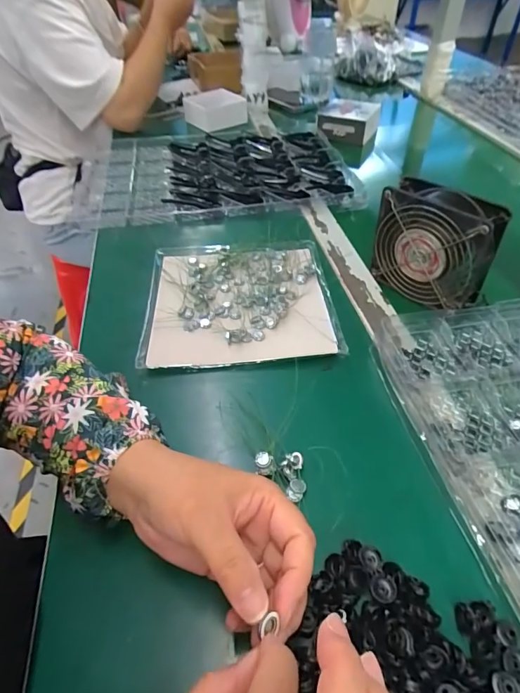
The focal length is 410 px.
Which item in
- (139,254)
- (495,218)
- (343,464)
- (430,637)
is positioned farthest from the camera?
(139,254)

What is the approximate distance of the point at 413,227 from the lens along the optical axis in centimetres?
42.8

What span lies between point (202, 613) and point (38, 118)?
1.004 meters

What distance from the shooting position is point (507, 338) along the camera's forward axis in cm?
39.8

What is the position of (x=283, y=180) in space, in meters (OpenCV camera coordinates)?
(0.038, -0.270, 0.662)

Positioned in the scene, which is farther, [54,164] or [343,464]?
[54,164]

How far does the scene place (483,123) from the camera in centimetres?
90.6

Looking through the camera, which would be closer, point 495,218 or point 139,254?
point 495,218

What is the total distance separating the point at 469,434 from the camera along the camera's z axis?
0.322 m

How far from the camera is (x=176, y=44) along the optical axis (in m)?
1.349

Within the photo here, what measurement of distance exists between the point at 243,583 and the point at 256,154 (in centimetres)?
72.3

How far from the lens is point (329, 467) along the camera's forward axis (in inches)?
12.62

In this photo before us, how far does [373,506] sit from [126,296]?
36.5 cm

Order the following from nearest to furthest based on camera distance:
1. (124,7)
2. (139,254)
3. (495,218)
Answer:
1. (495,218)
2. (139,254)
3. (124,7)

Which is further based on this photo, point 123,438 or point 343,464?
point 343,464

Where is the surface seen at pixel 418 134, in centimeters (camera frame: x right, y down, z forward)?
(45.1, -60.3, 115.4)

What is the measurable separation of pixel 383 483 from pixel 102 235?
496mm

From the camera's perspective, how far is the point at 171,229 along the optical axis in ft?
1.940

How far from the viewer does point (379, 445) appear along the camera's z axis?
0.335m

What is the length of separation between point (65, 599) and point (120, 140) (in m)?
0.805

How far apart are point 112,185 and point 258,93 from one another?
1.639 ft

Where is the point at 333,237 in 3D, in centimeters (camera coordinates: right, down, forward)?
(10.1, -15.0, 55.8)

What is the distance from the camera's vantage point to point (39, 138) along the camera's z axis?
90.8 cm
